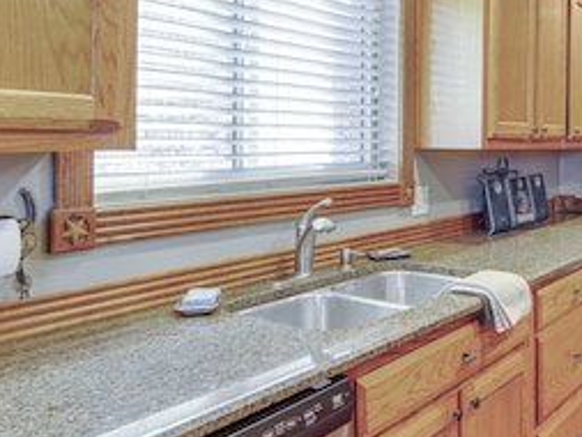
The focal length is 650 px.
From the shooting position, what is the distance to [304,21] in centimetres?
222

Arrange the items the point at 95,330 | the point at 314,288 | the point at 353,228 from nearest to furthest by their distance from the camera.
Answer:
the point at 95,330, the point at 314,288, the point at 353,228

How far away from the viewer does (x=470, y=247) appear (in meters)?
2.61

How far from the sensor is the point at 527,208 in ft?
10.5

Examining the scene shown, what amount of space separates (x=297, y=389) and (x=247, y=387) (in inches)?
4.0

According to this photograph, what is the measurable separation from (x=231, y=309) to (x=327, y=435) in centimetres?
57

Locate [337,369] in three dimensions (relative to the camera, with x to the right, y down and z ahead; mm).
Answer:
(105, 298, 1366)

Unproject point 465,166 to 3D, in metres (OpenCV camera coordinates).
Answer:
(0.83, -0.24, 2.96)

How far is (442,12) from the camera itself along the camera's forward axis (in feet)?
8.13

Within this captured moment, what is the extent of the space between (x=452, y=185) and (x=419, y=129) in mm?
406

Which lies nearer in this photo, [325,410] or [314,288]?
[325,410]

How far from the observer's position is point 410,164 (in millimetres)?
2600

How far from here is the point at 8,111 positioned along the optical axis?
123cm

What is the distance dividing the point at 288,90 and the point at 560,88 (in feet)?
4.92

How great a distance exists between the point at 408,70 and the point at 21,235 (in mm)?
1537

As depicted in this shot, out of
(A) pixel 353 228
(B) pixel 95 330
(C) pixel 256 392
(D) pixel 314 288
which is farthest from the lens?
(A) pixel 353 228

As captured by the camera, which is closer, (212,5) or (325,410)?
(325,410)

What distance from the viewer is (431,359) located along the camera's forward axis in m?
1.61

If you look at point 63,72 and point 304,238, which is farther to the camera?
point 304,238

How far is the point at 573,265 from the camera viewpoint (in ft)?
7.52

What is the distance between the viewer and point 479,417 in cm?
182

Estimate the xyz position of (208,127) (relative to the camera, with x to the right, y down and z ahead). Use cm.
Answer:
(-23, -27, 199)

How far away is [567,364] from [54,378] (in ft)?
5.66
